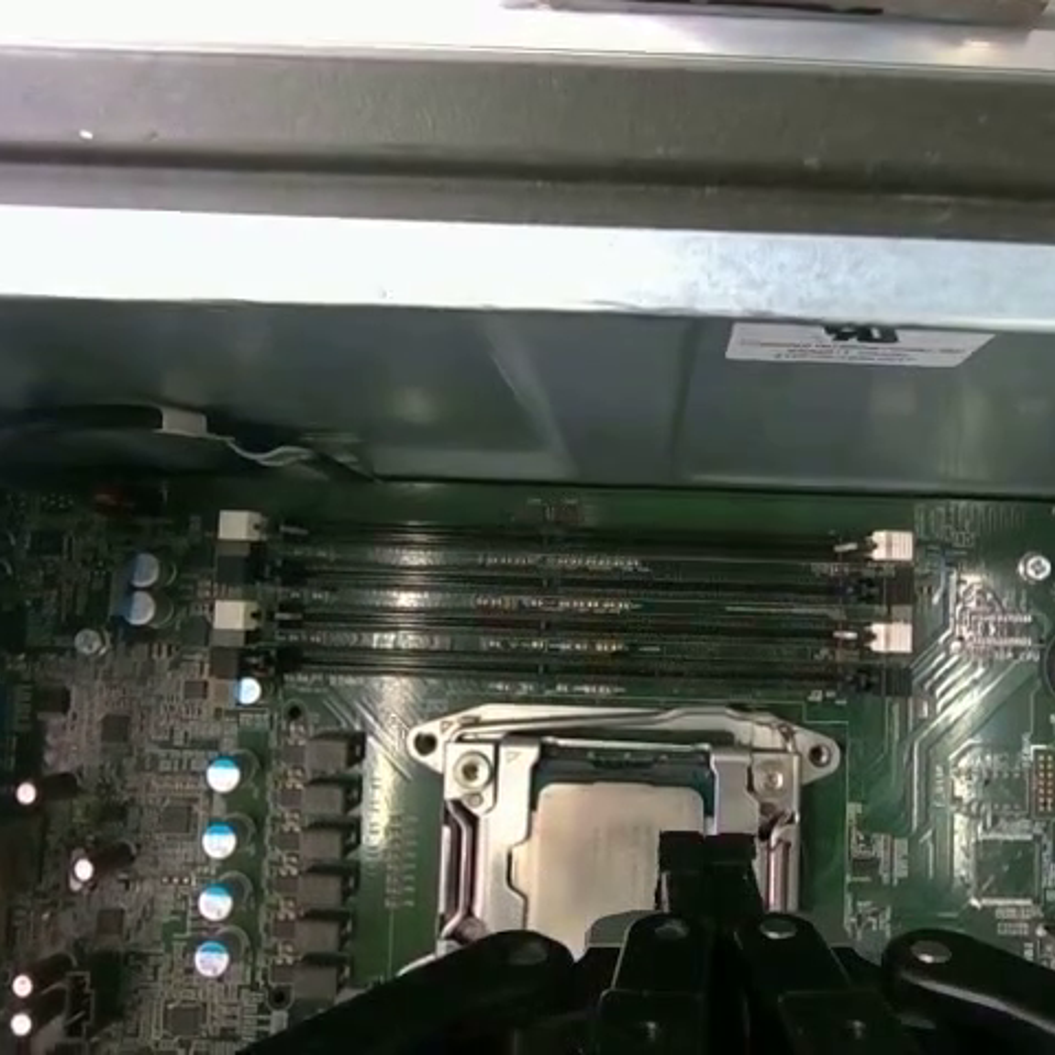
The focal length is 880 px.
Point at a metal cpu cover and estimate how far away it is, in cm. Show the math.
Position in the image: (563, 796)
Edges: (445, 829), (798, 829)
Size in pixels = 798 - 445 = 353 px
Actual size ≈ 8.2 cm
Depth = focal length · actual size / size in pixels = 880 · 8.2 / 353 = 20.4 cm
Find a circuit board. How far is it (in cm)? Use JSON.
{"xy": [1018, 796], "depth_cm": 20.8}
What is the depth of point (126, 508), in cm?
21.1
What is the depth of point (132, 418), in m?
0.162
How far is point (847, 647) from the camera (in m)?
0.205
